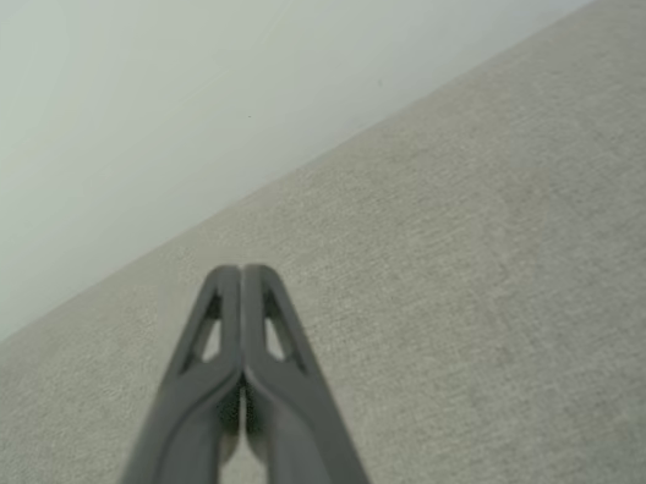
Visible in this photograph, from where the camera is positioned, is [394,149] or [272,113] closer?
[394,149]

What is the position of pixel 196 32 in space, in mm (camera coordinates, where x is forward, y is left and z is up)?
(579, 125, 207)

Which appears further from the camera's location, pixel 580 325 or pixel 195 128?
pixel 195 128

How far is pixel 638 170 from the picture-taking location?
27.4 cm

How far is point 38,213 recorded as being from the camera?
672 mm

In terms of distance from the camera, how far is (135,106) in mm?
613

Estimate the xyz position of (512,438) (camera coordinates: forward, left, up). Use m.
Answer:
(0.209, -0.062, -0.065)

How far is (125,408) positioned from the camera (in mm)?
327

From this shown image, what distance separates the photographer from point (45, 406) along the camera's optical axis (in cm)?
38.1

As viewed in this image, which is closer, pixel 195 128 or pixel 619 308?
pixel 619 308

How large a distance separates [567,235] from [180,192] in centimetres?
48.4

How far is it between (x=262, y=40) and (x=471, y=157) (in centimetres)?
31.8

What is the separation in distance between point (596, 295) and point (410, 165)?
163mm

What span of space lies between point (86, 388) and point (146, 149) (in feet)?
1.10

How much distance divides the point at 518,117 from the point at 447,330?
0.507 ft

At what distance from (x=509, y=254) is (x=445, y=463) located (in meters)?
0.10

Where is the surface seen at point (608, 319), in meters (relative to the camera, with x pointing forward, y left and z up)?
(0.226, -0.099, -0.027)

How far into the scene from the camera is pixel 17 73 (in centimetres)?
58.6

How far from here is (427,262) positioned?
0.965ft

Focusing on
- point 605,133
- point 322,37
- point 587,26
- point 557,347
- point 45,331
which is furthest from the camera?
point 322,37

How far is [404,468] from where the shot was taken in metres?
0.22

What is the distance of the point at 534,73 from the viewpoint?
0.39 meters

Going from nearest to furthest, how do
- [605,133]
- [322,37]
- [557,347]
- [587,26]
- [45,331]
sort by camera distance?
[557,347], [605,133], [587,26], [45,331], [322,37]
